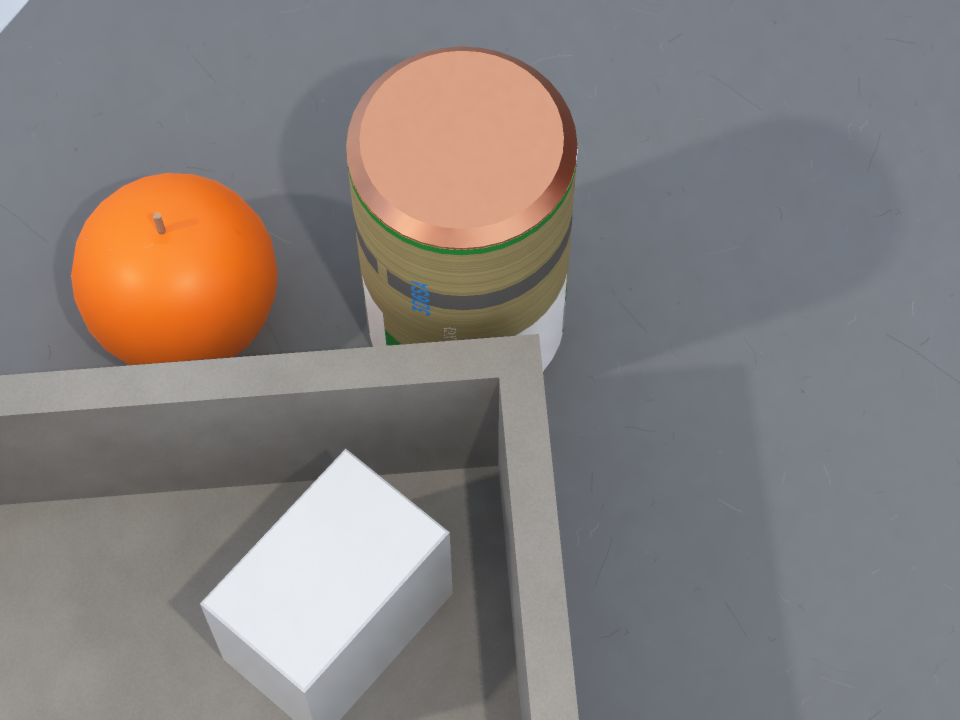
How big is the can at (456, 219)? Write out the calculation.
Actual size: about 9.0 cm
Endpoints: (447, 340), (469, 47)
Apparent size = sqrt((469 - 447)^2 + (340 - 47)^2) = 294 px
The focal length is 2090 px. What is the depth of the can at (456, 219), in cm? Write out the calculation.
Depth = focal length * actual size / apparent size = 2090 * 9.0 / 294 = 64.0 cm
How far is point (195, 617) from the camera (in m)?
0.66
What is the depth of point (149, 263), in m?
0.65
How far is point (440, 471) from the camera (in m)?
0.68
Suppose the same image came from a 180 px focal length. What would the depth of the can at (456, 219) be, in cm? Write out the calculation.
Depth = focal length * actual size / apparent size = 180 * 9.0 / 294 = 5.5 cm
